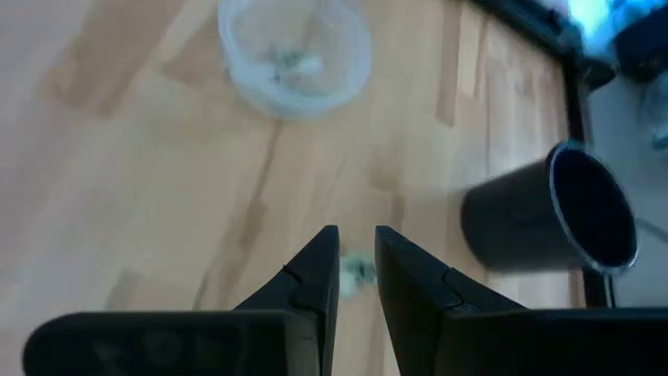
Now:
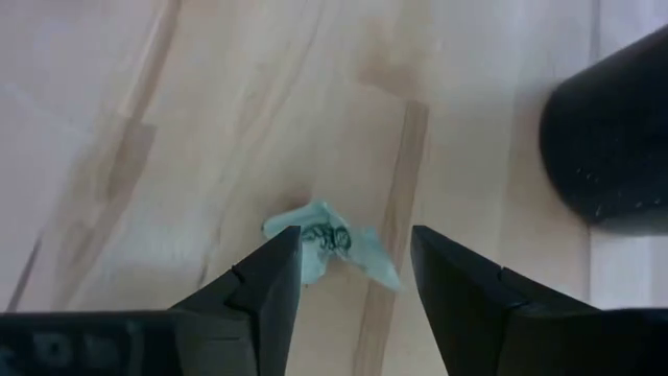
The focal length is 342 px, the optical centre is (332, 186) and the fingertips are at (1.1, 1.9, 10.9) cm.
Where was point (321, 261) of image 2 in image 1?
[357, 284]
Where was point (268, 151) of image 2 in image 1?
[325, 221]
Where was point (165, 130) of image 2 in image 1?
[273, 207]
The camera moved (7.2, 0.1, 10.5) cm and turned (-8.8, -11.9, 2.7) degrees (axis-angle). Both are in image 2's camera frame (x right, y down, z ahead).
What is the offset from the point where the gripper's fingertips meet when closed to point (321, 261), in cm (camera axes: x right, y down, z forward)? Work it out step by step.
Same point in image 1: (357, 284)
Lens distortion: small
With the camera's turn undone = (357, 284) rotated by (8.8, 11.9, -2.7) degrees = (432, 229)
Parallax in x = 432 - 321 = 111 px
Pixels from centre = 432 - 332 = 100 px
Depth = (focal length · move right - pixels from centre · move ahead) / parallax = (342 · 7.2 - 100 · 10.5) / 111 = (2462.4 - 1050) / 111 = 1412.4 / 111 = 12.7 cm
Right of the camera = (x - centre x) · depth / focal length = (321 - 332) · 12.7 / 342 = -0.4 cm
Down from the camera = (y - centre y) · depth / focal length = (261 - 186) · 12.7 / 342 = 2.8 cm
Offset = (right, down, depth) - fingertips = (-0.4, 2.8, 12.7) - (1.1, 1.9, 10.9) = (-1.5, 0.9, 1.8) cm
Between the fingers? maybe
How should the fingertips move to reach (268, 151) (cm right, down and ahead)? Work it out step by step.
Same point in image 1: (325, 221)
Lens distortion: small
With the camera's turn undone = (325, 221) rotated by (8.8, 11.9, -2.7) degrees = (397, 167)
Parallax in x = 397 - 268 = 129 px
Pixels from centre = 397 - 332 = 65 px
Depth = (focal length · move right - pixels from centre · move ahead) / parallax = (342 · 7.2 - 65 · 10.5) / 129 = (2462.4 - 682.5) / 129 = 1779.9 / 129 = 13.8 cm
Right of the camera = (x - centre x) · depth / focal length = (268 - 332) · 13.8 / 342 = -2.6 cm
Down from the camera = (y - centre y) · depth / focal length = (151 - 186) · 13.8 / 342 = -1.4 cm
Offset = (right, down, depth) - fingertips = (-2.6, -1.4, 13.8) - (1.1, 1.9, 10.9) = (-3.7, -3.3, 2.9) cm
Between the fingers? no
